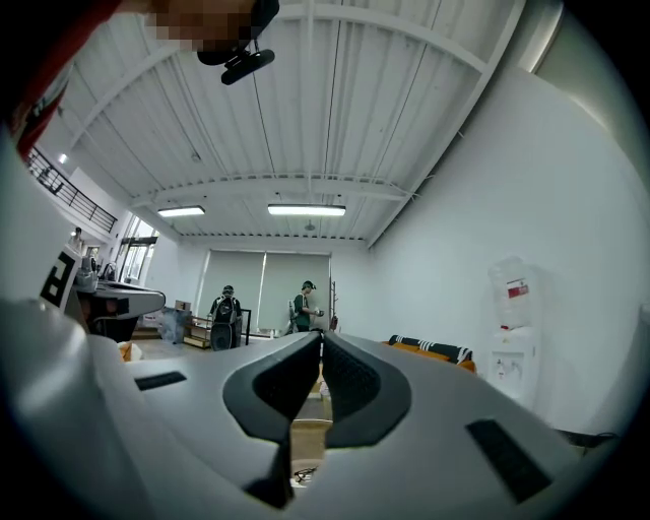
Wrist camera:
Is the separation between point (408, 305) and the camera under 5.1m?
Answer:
Yes.
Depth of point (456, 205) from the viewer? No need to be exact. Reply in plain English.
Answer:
The estimated depth of point (456, 205) from the camera is 134cm.
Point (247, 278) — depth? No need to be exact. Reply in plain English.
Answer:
Point (247, 278) lies at roughly 390cm from the camera.
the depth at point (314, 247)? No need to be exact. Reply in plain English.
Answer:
Point (314, 247) lies at roughly 402cm from the camera.
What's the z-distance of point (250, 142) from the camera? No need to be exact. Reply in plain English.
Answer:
Looking through the camera, point (250, 142) is about 156cm away.
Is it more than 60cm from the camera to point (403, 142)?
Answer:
Yes.
